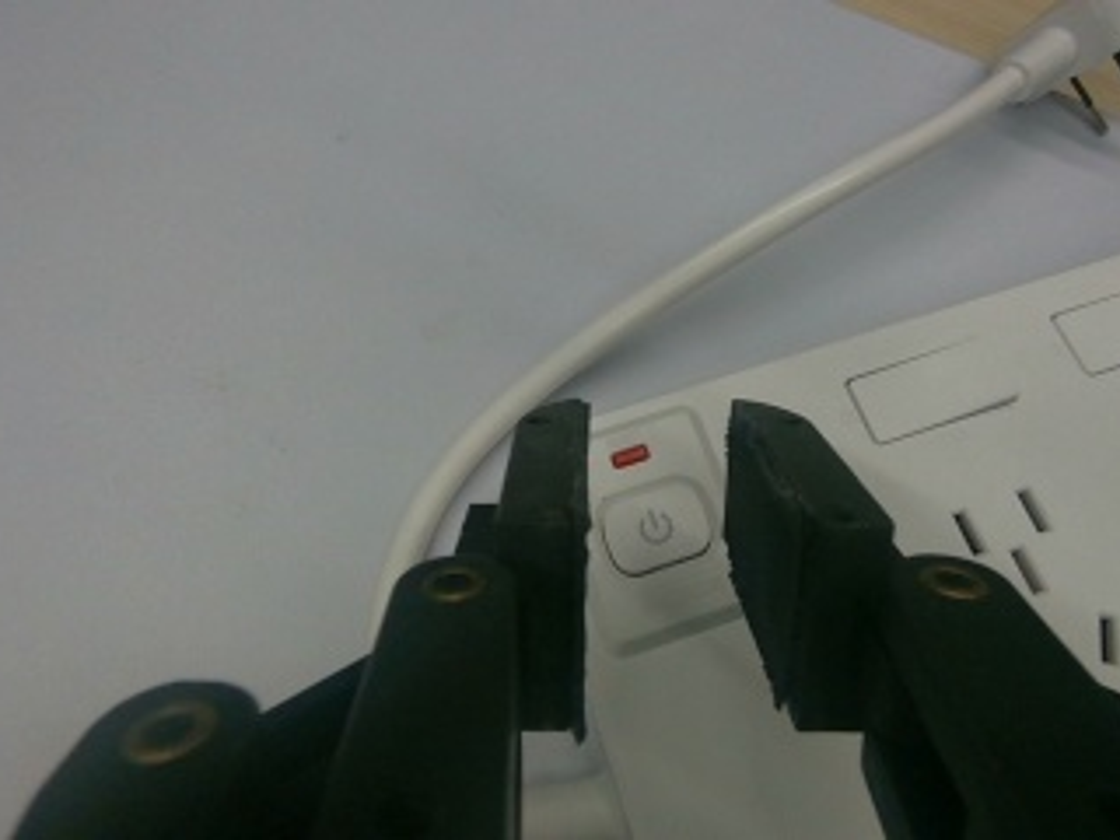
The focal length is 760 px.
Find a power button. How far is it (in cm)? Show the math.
Pixel: (656, 516)
Edges: (605, 543), (708, 508)
Span in pixels = sqrt((708 - 605)^2 + (543 - 508)^2) = 109 px
Real span: about 1.9 cm
Distance = focal length * real span / span in pixels = 760 * 1.9 / 109 = 13.2 cm
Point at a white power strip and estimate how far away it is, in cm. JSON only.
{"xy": [1079, 425], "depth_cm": 13.7}
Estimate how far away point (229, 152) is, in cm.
19.6
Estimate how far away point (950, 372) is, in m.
0.141
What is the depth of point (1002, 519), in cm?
13.1
